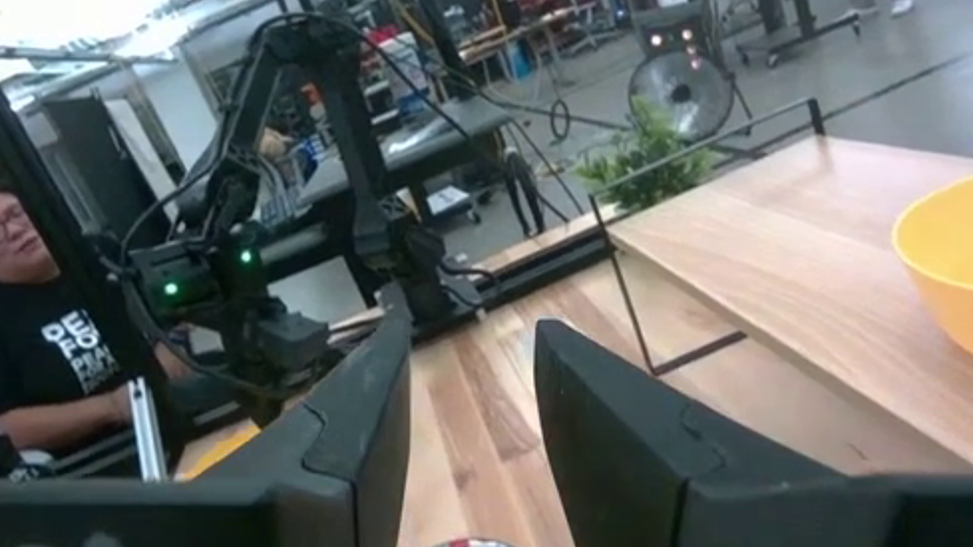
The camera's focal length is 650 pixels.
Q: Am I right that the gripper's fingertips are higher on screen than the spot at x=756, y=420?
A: yes
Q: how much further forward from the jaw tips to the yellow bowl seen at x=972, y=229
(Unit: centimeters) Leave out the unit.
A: 17.4
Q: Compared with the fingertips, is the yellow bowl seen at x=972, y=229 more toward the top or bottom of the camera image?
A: top
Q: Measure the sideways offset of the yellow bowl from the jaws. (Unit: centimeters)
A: right: 24.2
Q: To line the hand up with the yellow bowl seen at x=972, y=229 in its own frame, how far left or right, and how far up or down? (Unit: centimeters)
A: right: 24.2; down: 4.5
